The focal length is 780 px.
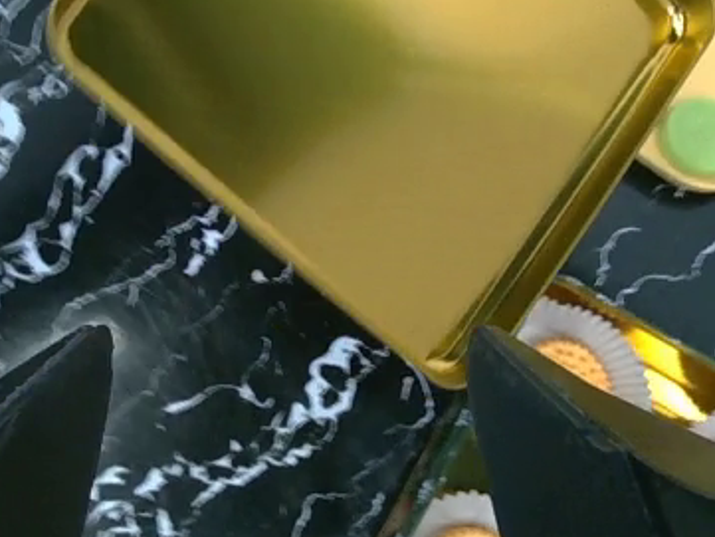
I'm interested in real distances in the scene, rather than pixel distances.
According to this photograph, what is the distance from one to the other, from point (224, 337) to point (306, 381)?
45 millimetres

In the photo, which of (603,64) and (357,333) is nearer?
(603,64)

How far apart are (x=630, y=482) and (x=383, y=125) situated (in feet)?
0.589

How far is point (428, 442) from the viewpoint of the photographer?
14.91 inches

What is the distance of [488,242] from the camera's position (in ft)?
0.855

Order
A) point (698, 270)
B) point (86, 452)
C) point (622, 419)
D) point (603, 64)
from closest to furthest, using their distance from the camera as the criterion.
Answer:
1. point (622, 419)
2. point (86, 452)
3. point (603, 64)
4. point (698, 270)

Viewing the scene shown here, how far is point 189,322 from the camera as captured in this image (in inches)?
14.93

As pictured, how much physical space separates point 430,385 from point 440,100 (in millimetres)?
172

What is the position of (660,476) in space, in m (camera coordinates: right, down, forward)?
(0.030, 0.020, 0.079)

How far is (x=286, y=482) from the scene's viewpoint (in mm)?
366

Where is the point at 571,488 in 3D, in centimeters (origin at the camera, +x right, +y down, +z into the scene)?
(2.6, 2.7, 9.8)

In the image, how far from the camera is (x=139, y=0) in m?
0.210

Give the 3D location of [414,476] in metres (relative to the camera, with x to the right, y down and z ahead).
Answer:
(0.026, 0.097, 0.368)

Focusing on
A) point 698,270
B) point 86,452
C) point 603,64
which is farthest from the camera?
point 698,270

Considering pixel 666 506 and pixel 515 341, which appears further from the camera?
pixel 515 341

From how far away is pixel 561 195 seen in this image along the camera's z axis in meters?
0.274

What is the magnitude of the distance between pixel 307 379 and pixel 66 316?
0.403 ft

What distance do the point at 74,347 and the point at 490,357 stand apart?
70mm

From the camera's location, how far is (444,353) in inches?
9.98

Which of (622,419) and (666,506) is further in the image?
(622,419)

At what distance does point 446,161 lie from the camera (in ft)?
0.838

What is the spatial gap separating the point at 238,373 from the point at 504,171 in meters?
0.176

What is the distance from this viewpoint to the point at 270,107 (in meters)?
0.231
